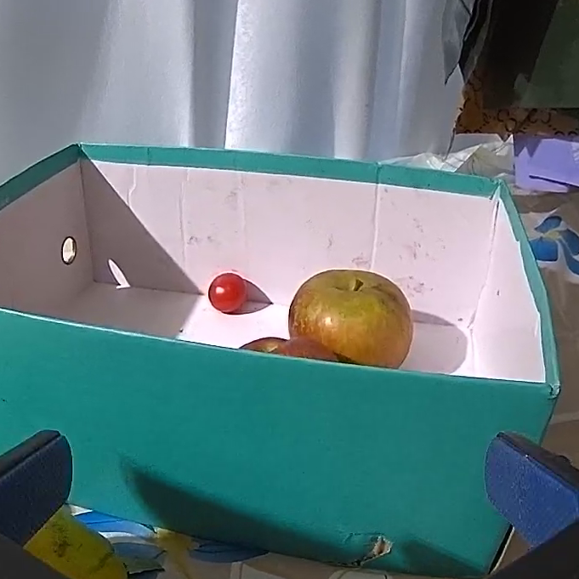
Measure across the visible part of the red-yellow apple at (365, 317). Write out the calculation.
Actual size ~ 7.0 cm
Edge pixels: (289, 306), (412, 325)
Size in the image = sqrt((412 - 289)**2 + (325 - 306)**2) = 124 px
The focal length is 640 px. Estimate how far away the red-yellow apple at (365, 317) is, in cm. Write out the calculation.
Depth = focal length * actual size / size in the image = 640 * 7.0 / 124 = 36.1 cm
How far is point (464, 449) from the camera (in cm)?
21.1
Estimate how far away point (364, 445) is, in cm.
21.8
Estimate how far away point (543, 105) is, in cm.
43.3
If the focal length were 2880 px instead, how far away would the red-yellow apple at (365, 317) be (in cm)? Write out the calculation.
Depth = focal length * actual size / size in the image = 2880 * 7.0 / 124 = 162.6 cm
